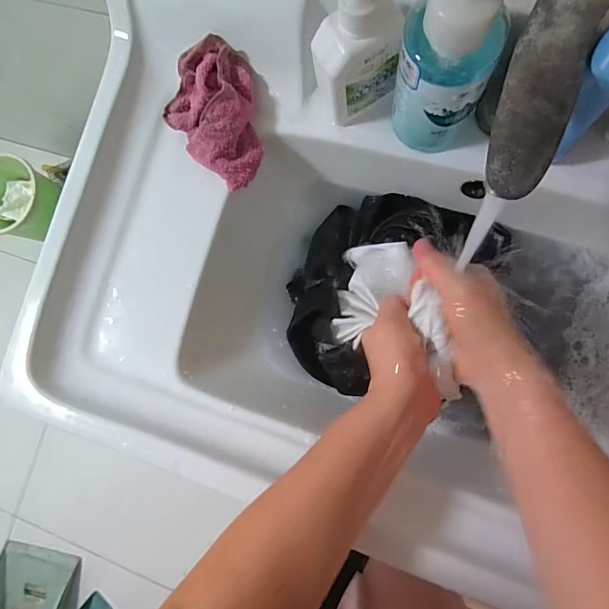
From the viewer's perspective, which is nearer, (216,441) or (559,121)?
(559,121)

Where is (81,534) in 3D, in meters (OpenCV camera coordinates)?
(-0.719, 0.744, 1.295)

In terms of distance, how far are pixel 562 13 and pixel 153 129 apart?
1.203 feet

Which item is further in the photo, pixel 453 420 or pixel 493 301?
pixel 453 420

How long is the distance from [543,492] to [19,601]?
5.607 feet

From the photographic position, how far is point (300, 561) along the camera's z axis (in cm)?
26.6

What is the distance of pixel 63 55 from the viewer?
51.10 inches

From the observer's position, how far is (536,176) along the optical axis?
236 mm

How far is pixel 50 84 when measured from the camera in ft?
4.29

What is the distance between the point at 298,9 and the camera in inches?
13.93

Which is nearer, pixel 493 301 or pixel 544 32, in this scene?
pixel 544 32

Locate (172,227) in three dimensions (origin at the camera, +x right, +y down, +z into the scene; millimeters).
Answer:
(-144, -83, 435)

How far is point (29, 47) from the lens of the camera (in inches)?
48.23

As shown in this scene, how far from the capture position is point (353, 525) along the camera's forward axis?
0.29 m

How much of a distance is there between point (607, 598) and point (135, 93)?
1.831ft

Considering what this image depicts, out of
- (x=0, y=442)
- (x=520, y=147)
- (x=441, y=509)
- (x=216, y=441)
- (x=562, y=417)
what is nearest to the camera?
(x=520, y=147)

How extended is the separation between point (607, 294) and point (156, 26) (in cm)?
53.6

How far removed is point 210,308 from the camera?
1.409 feet

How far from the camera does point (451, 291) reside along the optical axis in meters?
0.32

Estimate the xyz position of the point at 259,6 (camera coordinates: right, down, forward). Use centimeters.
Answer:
(-4.1, -27.1, 36.4)

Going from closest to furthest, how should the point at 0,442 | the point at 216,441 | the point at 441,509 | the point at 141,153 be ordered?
the point at 441,509, the point at 216,441, the point at 141,153, the point at 0,442

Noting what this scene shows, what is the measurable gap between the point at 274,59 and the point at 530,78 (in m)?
0.24

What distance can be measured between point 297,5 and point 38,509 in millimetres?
1587
